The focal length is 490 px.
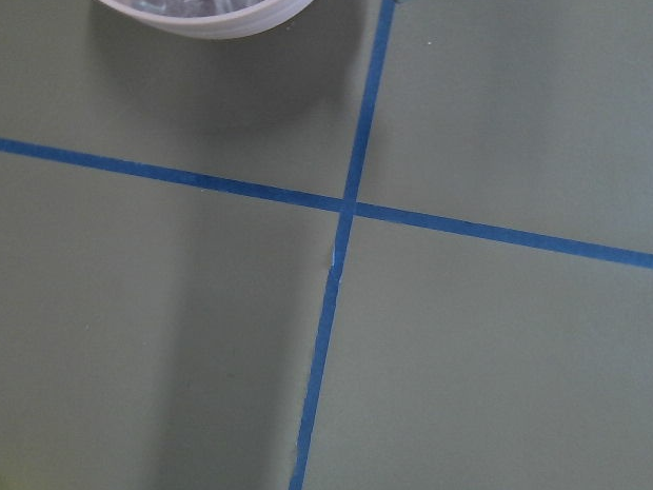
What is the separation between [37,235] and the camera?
0.361 m

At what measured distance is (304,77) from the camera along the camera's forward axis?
1.171 ft

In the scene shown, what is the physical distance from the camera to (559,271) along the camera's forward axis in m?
0.347

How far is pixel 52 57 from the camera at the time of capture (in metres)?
0.364

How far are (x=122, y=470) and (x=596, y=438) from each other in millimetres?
341

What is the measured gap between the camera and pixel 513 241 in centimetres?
34.9

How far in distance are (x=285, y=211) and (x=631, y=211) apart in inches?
9.75

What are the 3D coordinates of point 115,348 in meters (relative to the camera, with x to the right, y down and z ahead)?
(-0.154, 0.076, 0.357)

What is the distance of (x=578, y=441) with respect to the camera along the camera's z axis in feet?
1.129

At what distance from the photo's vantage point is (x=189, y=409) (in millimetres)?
354

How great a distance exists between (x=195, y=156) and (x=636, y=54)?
1.078ft

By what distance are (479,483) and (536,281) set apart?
0.489ft

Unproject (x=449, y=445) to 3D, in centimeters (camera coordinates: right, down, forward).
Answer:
(8.8, 14.3, 34.7)

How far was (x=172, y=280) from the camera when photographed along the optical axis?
0.357m

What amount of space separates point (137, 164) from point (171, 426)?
192 millimetres

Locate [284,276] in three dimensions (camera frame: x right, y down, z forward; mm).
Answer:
(-30, 23, 354)

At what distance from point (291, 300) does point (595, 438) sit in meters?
0.238

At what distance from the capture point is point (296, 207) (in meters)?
0.355
